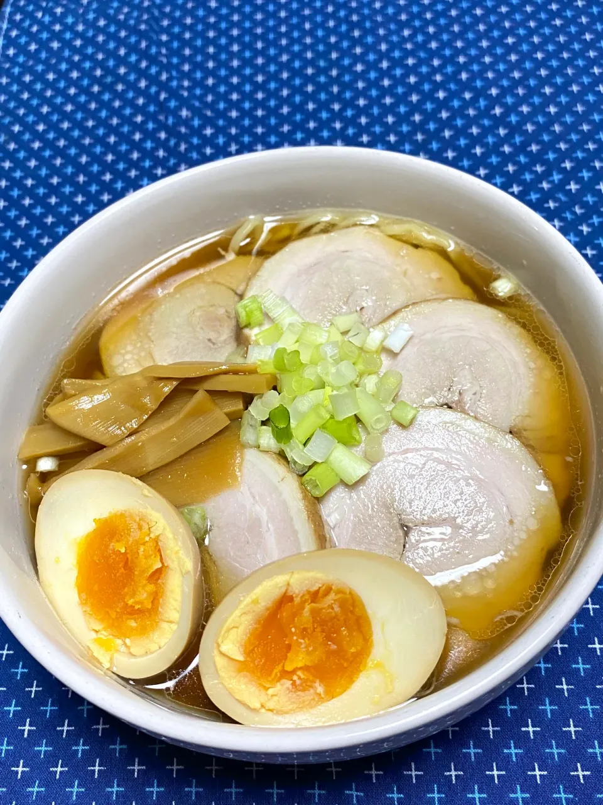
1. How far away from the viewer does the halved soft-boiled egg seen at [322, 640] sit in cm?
20.0
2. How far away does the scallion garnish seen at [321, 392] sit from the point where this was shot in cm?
23.1
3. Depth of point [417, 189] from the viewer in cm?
24.7
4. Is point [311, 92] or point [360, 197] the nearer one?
point [360, 197]
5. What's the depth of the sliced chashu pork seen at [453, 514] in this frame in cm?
22.9
